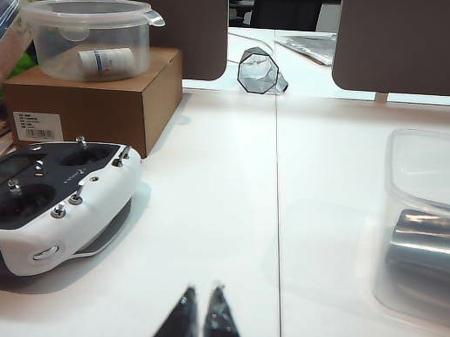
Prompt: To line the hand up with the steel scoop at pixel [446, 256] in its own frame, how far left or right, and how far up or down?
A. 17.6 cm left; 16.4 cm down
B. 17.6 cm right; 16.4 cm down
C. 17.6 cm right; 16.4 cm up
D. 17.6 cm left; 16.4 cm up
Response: B. 17.6 cm right; 16.4 cm down

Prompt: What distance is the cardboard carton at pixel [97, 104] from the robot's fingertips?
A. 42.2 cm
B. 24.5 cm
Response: A. 42.2 cm

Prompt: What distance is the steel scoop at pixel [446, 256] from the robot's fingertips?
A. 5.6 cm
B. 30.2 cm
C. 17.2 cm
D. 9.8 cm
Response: B. 30.2 cm

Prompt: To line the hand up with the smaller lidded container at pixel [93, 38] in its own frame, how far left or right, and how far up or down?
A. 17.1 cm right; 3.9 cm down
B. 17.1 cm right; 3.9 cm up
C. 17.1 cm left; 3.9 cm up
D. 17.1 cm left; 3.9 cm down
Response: D. 17.1 cm left; 3.9 cm down

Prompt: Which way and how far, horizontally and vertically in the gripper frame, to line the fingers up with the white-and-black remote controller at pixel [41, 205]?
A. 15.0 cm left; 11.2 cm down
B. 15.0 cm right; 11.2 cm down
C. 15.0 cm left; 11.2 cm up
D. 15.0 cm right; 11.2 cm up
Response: A. 15.0 cm left; 11.2 cm down

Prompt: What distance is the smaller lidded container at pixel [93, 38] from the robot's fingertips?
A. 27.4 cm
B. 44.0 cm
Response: B. 44.0 cm

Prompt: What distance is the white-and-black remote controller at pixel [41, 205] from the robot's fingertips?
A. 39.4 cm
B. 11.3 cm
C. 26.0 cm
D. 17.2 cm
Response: C. 26.0 cm

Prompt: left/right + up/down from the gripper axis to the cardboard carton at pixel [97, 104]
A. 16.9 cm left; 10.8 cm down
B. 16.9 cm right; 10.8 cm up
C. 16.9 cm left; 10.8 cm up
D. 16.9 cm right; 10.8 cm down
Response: A. 16.9 cm left; 10.8 cm down

